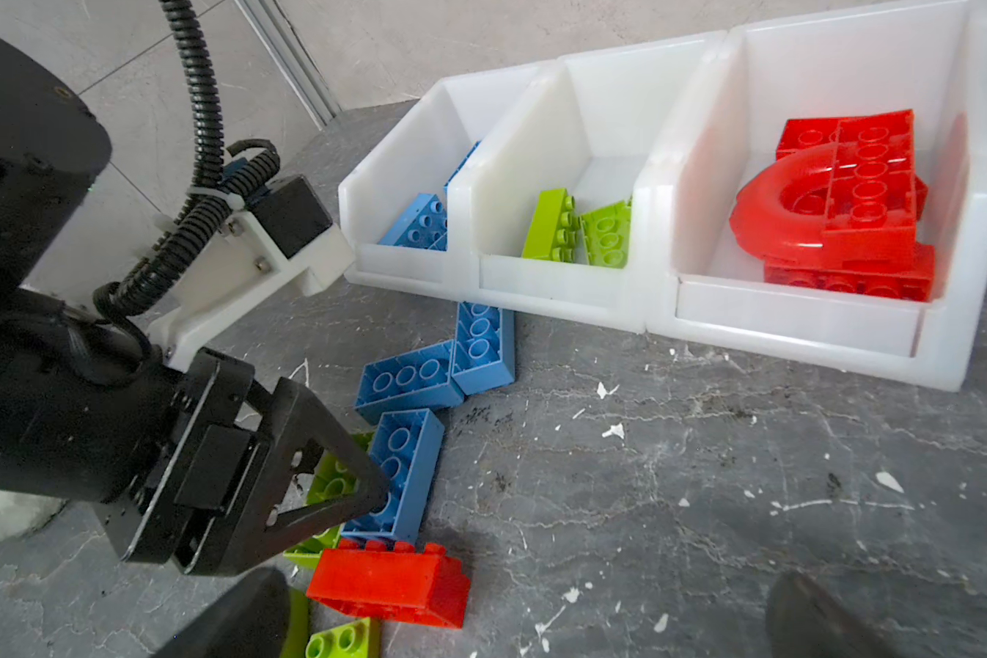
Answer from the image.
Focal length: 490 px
[request] Suppose I mirror this picture across its horizontal axis. Would the green brick at 342,653 then appear on the left or right?
[reply] left
[request] Were the green brick at 342,653 exchanged with an item placed at the very middle of the picture, in which direction, right or left, would the item be carried?
[reply] left
